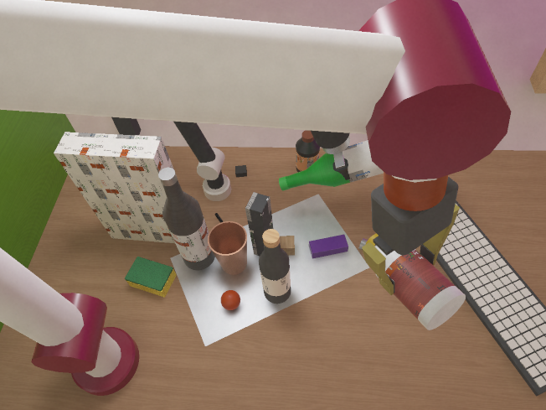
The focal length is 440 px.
Does the gap between the lens and the bottle at <422, 288> exceed 30 centimeters? Reply YES or NO. YES
i need the depth for the sponge at <151, 276> Roughly 96.8 centimeters from the viewpoint.
what depth is the point at <69, 318> at The depth is 69.1 centimeters.
What margin of depth does the point at <166, 247> have over the box at <259, 220>? by 16.1 centimeters
Depth reading at the point at <69, 208>? Looks like 113.9 centimeters.
What's the depth of the point at <209, 288> in this frame? Close to 98.3 centimeters.
